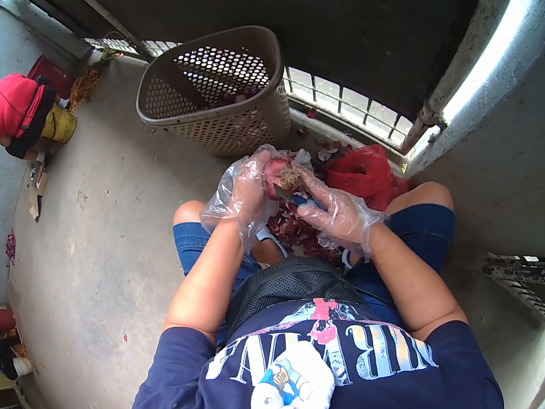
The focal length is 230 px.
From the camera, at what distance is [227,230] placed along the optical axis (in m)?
0.307

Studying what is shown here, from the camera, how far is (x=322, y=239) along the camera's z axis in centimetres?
31.1

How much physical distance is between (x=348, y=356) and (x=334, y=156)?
73.1 cm

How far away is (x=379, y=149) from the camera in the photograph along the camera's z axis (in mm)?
617

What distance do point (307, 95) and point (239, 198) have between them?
2.256ft

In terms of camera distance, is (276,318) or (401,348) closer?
(401,348)

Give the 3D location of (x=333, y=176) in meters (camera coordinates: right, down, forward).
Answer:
(0.199, -0.090, 0.734)

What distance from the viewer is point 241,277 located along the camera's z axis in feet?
1.426

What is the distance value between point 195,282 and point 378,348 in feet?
0.799

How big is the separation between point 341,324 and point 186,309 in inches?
7.90

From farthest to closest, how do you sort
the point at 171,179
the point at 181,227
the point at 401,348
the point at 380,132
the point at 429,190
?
the point at 171,179 → the point at 380,132 → the point at 181,227 → the point at 429,190 → the point at 401,348

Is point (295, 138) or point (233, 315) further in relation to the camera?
point (295, 138)

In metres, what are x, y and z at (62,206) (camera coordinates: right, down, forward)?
(-1.465, 0.013, 1.141)

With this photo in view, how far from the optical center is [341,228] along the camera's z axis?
0.915 ft

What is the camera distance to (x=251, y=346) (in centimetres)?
21.2

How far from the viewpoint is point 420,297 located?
25.3cm

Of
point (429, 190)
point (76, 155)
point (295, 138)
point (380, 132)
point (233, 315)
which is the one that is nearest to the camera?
point (429, 190)

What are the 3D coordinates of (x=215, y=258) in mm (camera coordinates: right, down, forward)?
(-76, 73, 301)

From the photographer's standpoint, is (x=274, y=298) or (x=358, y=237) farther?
(x=274, y=298)

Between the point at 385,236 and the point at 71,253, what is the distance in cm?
167.1

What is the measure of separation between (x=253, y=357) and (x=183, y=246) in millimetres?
298

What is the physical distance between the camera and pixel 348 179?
66.1 centimetres

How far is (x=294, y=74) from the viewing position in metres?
0.937
